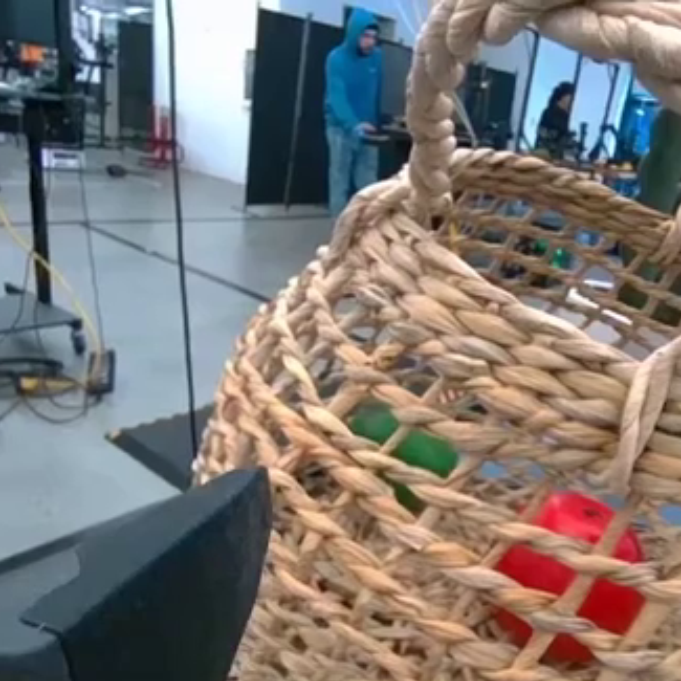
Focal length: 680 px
Q: How far are the pincers' tips from the basket at 602,462? Tell me briefly.
A: 8.6 cm.
